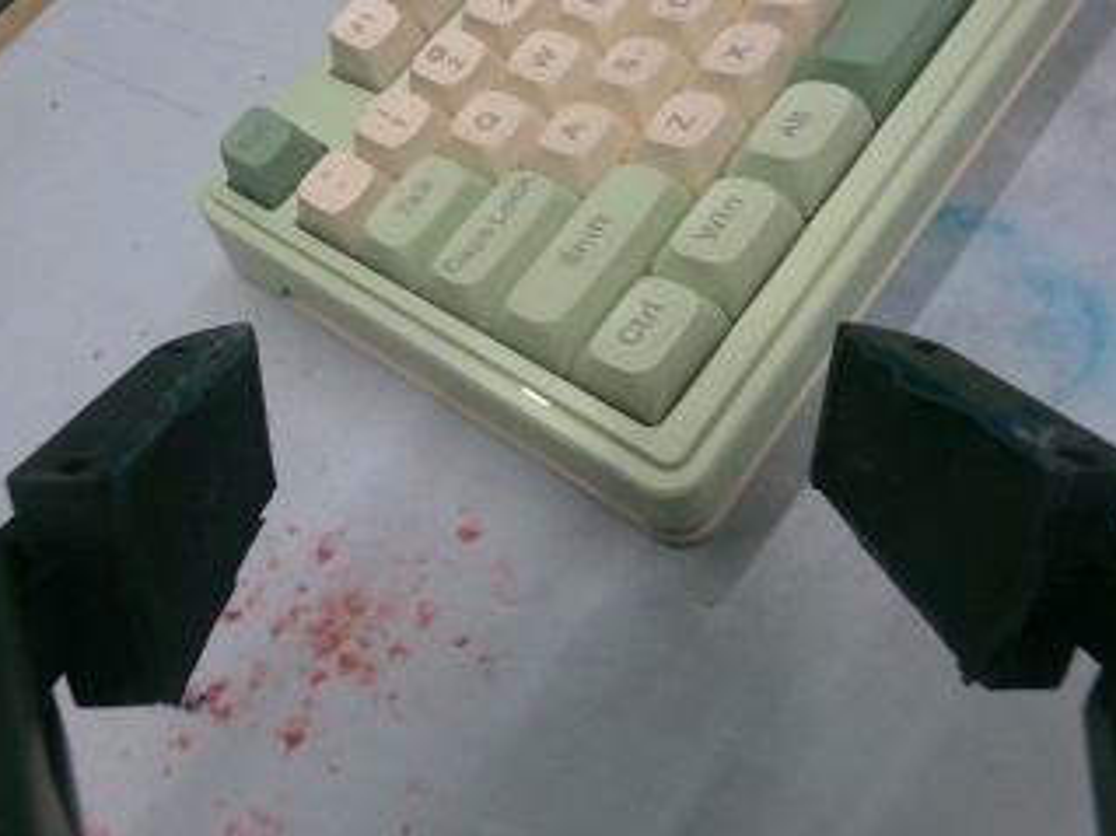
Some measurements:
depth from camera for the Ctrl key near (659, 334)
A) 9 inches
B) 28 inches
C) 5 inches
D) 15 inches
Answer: C
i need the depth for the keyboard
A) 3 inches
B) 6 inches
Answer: B
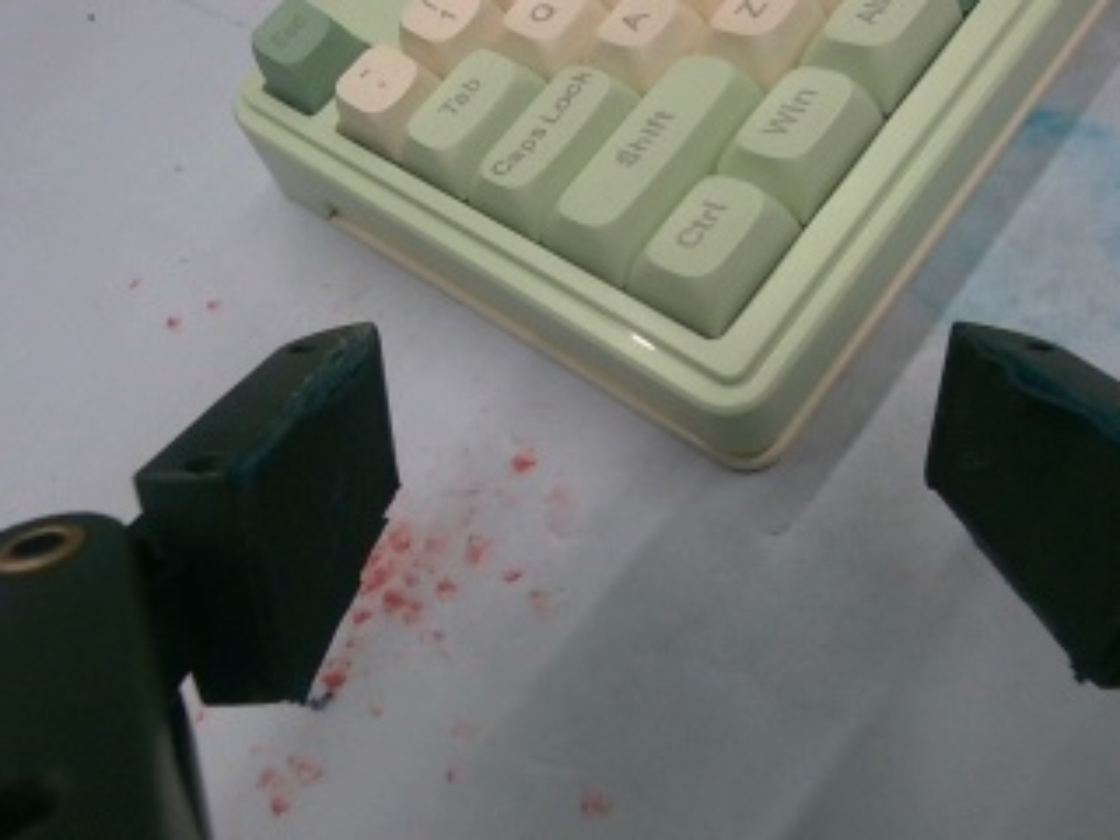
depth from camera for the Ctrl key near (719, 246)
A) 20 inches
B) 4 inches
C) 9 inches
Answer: B
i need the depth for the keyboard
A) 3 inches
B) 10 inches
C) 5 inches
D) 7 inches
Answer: C
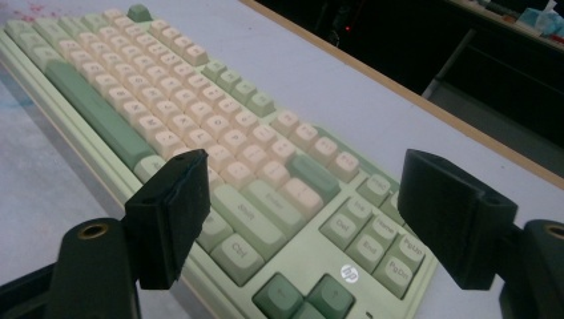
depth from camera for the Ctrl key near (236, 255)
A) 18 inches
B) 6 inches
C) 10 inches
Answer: B
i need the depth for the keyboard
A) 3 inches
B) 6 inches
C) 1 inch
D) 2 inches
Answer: B
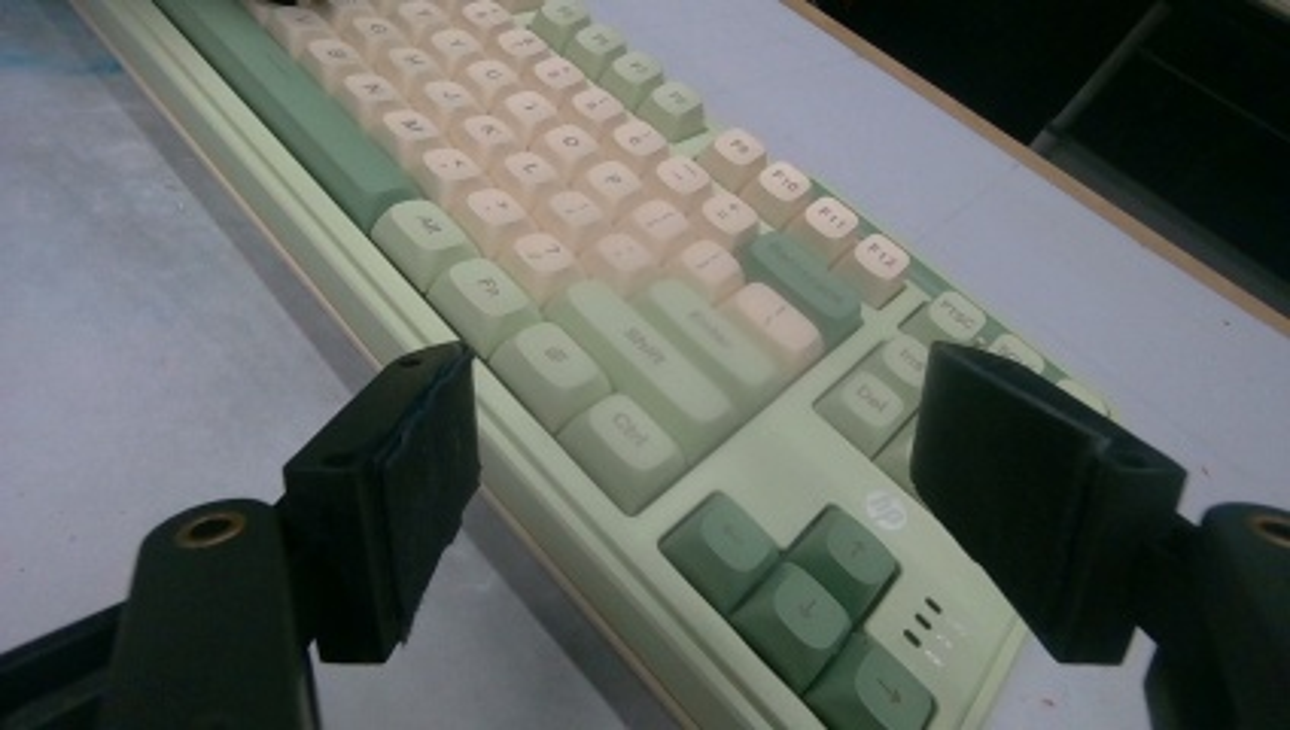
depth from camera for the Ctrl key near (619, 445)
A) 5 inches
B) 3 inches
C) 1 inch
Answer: A
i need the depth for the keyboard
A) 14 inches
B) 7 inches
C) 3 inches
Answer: B
